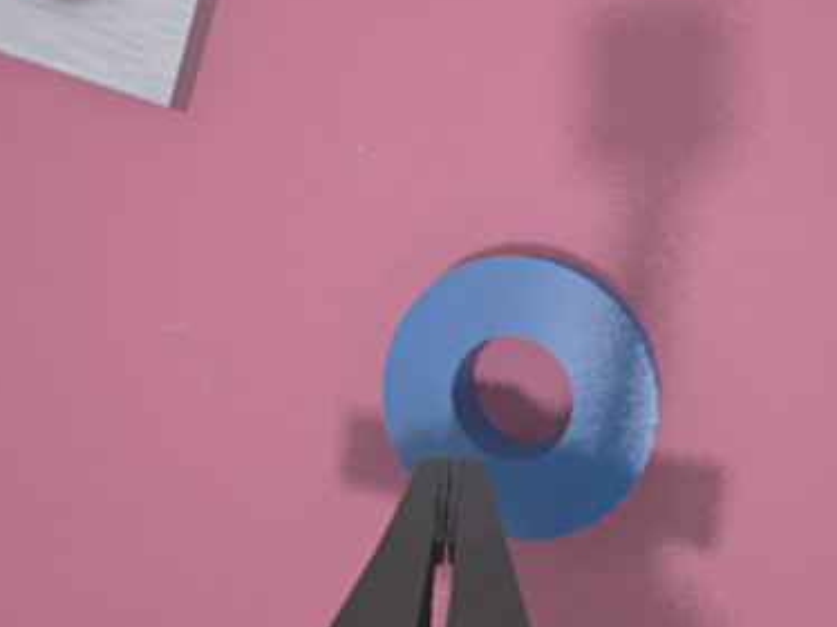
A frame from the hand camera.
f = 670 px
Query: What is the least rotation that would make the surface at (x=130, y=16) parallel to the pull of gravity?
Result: 90 deg
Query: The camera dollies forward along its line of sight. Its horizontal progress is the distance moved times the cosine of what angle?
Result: 66 deg
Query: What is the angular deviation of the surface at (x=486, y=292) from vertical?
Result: 90 deg
